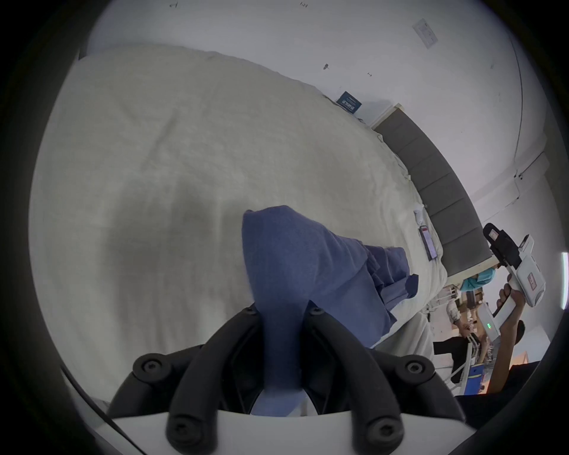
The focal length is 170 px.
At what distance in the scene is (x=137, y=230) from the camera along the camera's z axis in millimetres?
121

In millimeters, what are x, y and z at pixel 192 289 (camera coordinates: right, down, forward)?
(-84, 56, 132)

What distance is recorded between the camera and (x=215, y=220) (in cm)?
17.1

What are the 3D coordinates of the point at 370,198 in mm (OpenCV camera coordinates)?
(224, -77, 399)

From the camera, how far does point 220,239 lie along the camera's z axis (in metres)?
0.17

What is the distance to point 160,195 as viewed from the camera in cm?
14.5

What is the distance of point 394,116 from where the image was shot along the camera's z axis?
2.842ft

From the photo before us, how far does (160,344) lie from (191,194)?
155 mm

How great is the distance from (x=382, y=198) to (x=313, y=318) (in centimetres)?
48.0

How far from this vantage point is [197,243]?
0.496ft

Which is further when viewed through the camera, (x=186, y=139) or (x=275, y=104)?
(x=275, y=104)

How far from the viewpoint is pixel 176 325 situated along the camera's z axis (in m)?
0.11

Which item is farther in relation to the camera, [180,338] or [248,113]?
[248,113]

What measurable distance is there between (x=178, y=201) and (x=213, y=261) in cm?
7.5

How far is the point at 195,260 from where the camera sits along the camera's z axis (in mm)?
144

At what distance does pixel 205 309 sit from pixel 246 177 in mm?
168

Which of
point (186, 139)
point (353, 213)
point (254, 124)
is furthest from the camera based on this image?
point (353, 213)

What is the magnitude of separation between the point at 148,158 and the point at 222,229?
13.3 centimetres

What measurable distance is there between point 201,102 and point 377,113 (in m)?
1.34

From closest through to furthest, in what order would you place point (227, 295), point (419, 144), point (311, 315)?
point (311, 315), point (227, 295), point (419, 144)

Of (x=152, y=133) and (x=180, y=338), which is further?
(x=152, y=133)

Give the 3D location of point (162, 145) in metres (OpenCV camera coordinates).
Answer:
(-0.159, -0.108, 0.164)

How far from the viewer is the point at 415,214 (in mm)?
627
